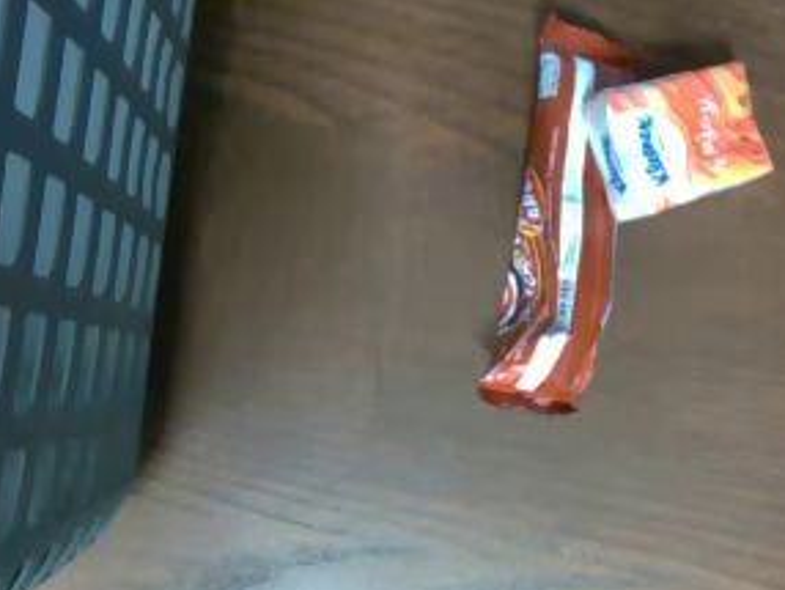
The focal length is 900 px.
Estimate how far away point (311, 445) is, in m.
0.40
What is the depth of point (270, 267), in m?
0.40
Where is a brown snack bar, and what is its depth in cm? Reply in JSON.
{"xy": [561, 259], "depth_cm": 37.6}
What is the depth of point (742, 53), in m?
0.41
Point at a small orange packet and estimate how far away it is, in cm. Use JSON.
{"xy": [676, 144], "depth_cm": 36.4}
